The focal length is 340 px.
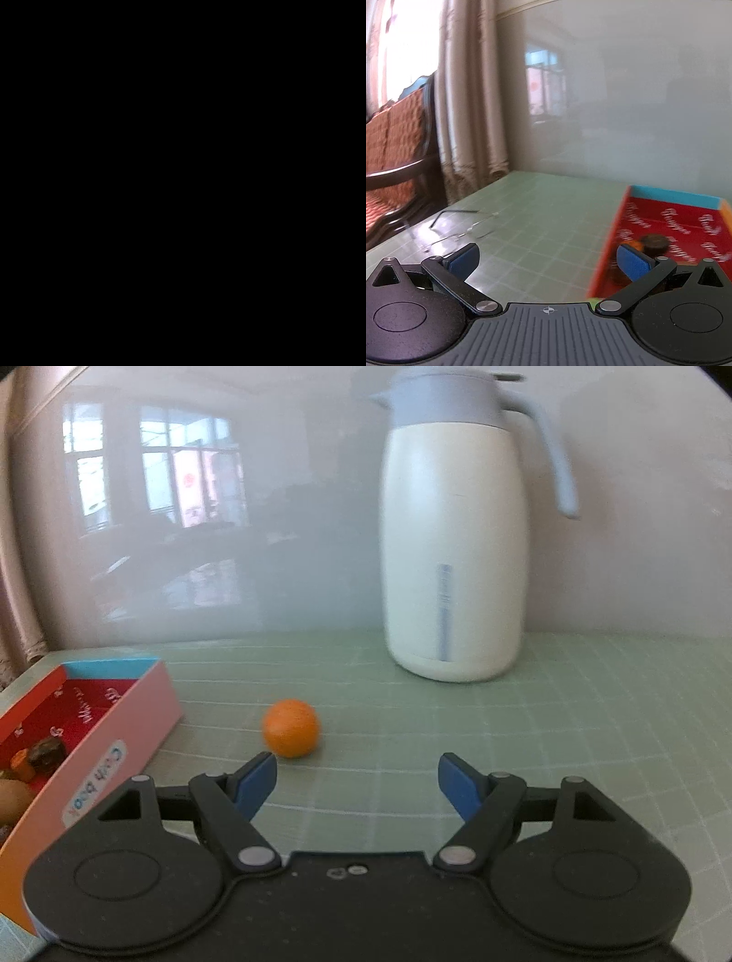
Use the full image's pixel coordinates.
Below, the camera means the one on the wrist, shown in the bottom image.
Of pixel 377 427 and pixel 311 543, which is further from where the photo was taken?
pixel 311 543

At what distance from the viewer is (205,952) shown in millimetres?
33

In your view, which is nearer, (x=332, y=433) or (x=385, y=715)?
(x=385, y=715)

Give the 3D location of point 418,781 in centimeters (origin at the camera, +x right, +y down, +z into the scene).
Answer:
(3.7, 6.3, 20.0)

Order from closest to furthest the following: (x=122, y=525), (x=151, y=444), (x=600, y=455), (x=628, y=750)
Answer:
(x=628, y=750)
(x=600, y=455)
(x=151, y=444)
(x=122, y=525)

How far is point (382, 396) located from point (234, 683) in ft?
0.985

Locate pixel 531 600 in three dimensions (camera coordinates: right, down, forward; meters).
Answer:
(0.203, -0.092, 0.358)

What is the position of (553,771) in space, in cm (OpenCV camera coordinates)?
(12.5, 5.9, 18.9)

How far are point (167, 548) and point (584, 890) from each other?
20.54 inches

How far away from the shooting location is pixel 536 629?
0.372m

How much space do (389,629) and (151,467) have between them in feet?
1.313

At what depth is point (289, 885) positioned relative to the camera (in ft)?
0.163

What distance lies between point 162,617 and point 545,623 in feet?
1.763

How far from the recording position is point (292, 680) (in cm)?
31.7

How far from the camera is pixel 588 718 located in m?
0.224

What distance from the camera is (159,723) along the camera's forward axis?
0.801 feet

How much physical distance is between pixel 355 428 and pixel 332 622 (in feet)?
0.770

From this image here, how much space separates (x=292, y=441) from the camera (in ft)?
1.029

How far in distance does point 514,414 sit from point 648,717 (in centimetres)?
32.8

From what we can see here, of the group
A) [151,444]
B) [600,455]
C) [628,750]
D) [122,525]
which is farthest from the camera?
[122,525]

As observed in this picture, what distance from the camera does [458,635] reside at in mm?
258

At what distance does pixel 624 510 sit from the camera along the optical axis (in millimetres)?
275

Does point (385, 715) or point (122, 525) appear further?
point (122, 525)
